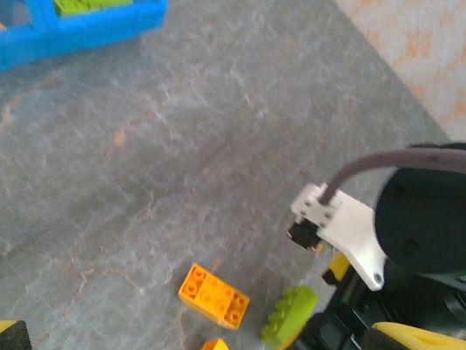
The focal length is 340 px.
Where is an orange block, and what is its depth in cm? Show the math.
Position in the image: (205, 292)
Endpoints: (184, 280), (242, 315)
Span in the image = √((242 − 184)² + (315 − 280)²) = 68 px
Actual span ≈ 6.3 cm
Depth = focal length × actual span ÷ span in the image = 340 × 6.3 ÷ 68 = 31.5 cm
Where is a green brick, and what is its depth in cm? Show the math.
Position in the image: (292, 314)
Endpoints: (268, 347), (308, 287)
Span in the image = √((308 − 268)² + (347 − 287)²) = 72 px
Actual span ≈ 6.9 cm
Depth = focal length × actual span ÷ span in the image = 340 × 6.9 ÷ 72 = 32.6 cm
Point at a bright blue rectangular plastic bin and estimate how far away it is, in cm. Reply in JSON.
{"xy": [36, 34], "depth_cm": 32.0}
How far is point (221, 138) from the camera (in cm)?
42.3
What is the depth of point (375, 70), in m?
0.618
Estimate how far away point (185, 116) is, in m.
0.418
